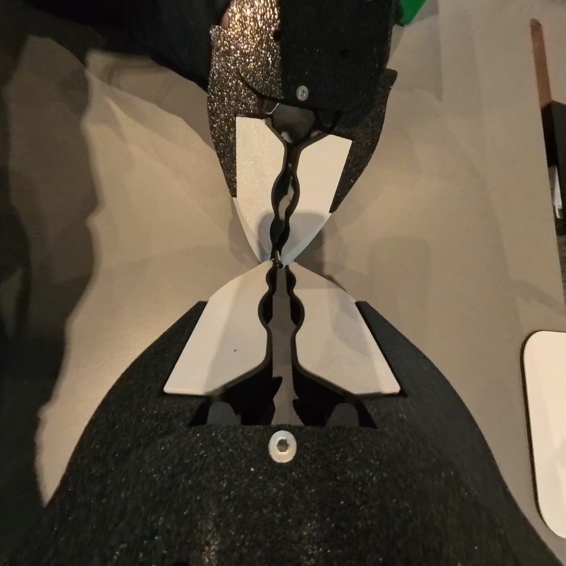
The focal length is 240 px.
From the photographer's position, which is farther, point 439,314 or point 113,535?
point 439,314

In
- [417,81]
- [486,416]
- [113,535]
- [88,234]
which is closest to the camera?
[113,535]

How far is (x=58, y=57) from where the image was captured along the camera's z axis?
17.1 centimetres

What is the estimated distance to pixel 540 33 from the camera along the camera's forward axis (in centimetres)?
30.5

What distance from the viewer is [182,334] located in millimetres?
80

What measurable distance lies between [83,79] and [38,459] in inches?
9.89

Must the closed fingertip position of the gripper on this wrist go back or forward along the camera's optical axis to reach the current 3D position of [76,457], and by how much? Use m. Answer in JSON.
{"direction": "back", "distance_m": 0.093}

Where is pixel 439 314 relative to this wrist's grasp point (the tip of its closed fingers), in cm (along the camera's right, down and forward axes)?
(13.9, 3.7, 6.6)

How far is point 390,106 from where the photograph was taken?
0.23m

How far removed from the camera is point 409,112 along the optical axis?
0.24 meters

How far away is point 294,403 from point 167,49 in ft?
0.90

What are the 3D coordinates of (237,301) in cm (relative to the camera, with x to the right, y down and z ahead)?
(-1.8, 0.7, 9.5)

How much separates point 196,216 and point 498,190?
0.30 meters

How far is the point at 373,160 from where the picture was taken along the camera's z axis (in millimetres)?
219

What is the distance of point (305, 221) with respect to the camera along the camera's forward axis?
0.494 ft

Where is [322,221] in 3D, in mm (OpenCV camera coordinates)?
(25, -39, 151)

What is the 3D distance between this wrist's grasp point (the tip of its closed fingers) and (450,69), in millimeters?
311

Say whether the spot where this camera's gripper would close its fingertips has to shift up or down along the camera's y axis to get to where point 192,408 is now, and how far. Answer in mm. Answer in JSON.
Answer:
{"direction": "down", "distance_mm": 41}

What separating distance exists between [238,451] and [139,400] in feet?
0.10

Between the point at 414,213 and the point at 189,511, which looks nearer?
the point at 189,511

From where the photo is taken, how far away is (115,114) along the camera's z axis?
17.4 cm

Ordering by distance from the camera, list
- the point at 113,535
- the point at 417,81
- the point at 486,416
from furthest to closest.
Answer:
the point at 417,81
the point at 486,416
the point at 113,535

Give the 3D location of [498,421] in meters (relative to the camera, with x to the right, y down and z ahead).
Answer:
(0.185, 0.120, 0.205)

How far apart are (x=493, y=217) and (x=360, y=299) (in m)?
0.17

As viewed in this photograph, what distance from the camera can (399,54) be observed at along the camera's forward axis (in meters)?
0.25

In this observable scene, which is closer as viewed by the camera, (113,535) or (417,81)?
(113,535)
